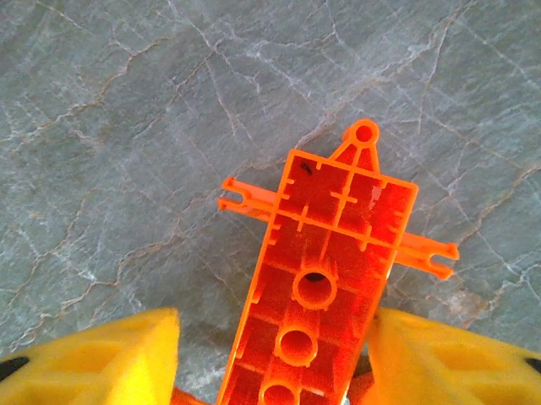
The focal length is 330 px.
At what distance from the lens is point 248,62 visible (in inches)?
4.03

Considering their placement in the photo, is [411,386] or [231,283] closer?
[411,386]

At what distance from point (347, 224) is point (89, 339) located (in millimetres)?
65

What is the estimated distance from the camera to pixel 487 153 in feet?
0.312

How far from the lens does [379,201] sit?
0.089m

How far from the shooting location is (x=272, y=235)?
8.8 centimetres

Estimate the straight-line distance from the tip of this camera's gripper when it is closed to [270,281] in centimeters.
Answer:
1.2

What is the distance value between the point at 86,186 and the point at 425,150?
112 millimetres

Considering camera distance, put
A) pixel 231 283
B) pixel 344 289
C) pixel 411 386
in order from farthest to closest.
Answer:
pixel 231 283, pixel 344 289, pixel 411 386

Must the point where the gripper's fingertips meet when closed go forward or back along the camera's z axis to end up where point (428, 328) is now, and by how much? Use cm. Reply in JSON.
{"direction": "back", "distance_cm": 1.7}

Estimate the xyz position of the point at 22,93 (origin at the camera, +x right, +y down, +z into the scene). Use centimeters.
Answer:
(-8.8, -3.7, 11.4)

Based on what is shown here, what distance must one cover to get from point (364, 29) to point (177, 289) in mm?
102

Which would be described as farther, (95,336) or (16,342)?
(16,342)

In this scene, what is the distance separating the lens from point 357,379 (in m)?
0.107

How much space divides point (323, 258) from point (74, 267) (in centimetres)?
8.9

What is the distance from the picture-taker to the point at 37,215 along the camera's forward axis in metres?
0.118

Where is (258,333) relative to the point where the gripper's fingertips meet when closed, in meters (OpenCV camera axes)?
(-0.005, 0.005, 0.006)

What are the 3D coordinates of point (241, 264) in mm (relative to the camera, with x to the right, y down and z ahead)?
(-11, 21, 109)

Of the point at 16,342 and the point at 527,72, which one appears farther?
the point at 16,342

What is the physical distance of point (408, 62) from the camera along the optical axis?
96 mm

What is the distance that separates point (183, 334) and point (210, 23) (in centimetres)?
10.3

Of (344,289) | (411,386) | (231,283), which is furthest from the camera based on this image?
(231,283)

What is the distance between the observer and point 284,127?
10.3 cm

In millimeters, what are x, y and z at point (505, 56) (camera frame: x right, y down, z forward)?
(65, -41, 92)

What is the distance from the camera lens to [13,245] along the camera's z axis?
12.0cm

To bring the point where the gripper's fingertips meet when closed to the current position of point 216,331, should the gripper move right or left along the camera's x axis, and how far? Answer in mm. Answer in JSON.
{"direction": "left", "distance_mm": 20}

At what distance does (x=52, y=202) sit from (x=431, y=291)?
0.429 ft
